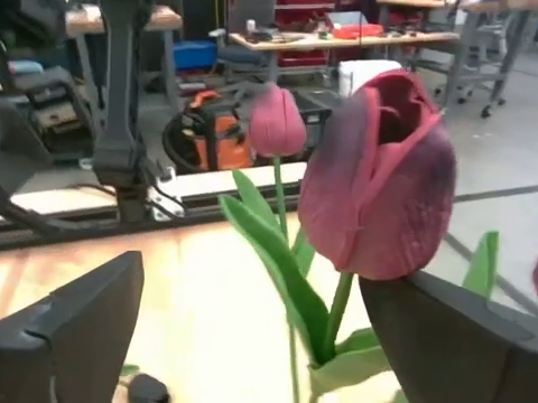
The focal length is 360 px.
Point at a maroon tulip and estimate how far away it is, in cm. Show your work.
Location: (380, 175)
Edges: (355, 272), (411, 74)
Span in pixels = √((411 - 355)² + (272 - 74)²) = 206 px
Physical span ≈ 4.4 cm
Distance from the camera = focal length × physical span / span in pixels = 360 × 4.4 / 206 = 7.7 cm
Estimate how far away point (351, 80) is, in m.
2.497
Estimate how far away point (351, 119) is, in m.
0.077
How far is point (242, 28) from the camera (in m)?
3.183
